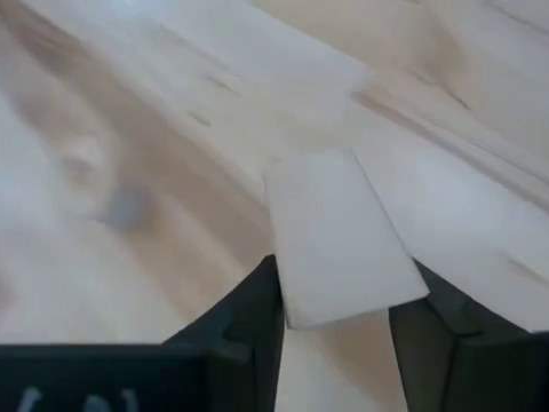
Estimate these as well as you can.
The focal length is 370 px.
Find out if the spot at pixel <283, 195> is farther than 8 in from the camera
no
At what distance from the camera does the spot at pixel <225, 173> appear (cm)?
That's 22.8 cm.
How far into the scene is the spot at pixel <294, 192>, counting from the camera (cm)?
10.7 cm or so.
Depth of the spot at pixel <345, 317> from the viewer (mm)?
It's 81 mm away.
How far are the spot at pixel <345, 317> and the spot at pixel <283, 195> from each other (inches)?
About 1.6 in apart.
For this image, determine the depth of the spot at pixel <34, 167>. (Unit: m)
It's roughly 0.309 m from the lens.
